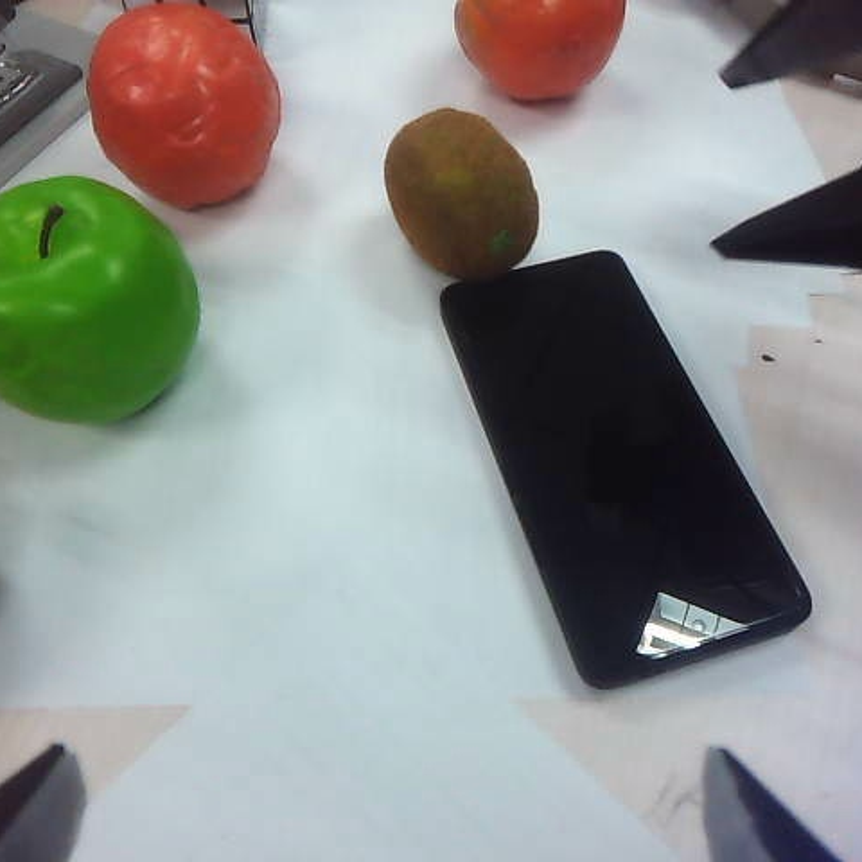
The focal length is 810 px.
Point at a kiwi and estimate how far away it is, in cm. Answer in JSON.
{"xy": [460, 187], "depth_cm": 29.5}
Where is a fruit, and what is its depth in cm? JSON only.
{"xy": [65, 300], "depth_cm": 24.9}
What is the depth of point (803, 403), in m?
0.318
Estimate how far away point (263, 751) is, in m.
0.247
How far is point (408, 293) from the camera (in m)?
0.340
